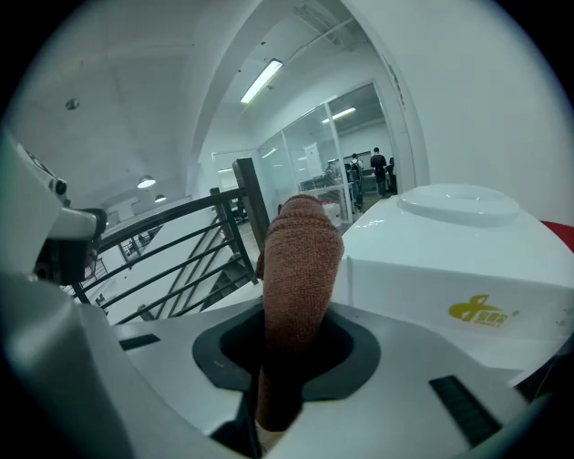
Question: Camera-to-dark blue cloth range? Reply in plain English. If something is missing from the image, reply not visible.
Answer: not visible

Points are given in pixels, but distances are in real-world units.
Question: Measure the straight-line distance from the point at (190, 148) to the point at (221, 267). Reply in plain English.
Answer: Straight line: 2.42m.

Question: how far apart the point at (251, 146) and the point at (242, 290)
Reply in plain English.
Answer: I'd say 4.01m.

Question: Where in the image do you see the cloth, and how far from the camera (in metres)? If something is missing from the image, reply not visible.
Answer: (299, 261), 0.07m

